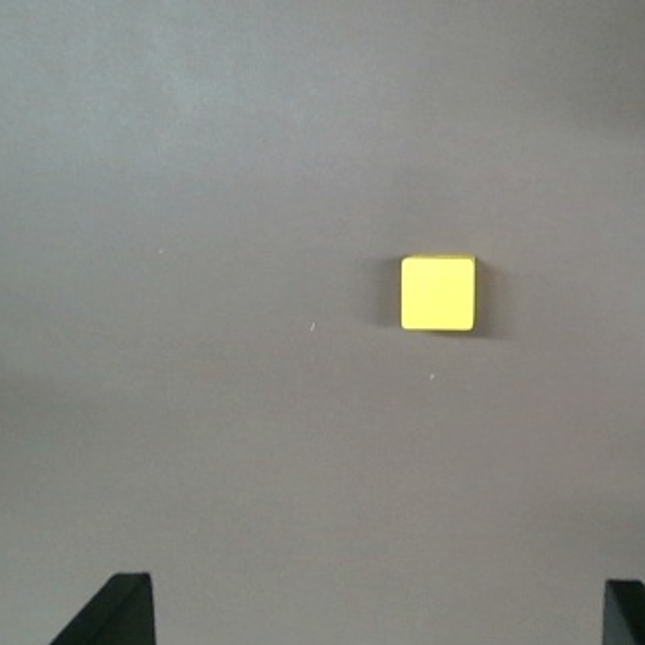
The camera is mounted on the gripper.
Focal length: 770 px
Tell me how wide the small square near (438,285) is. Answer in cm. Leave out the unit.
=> 4.9
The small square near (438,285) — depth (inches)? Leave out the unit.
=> 20.9
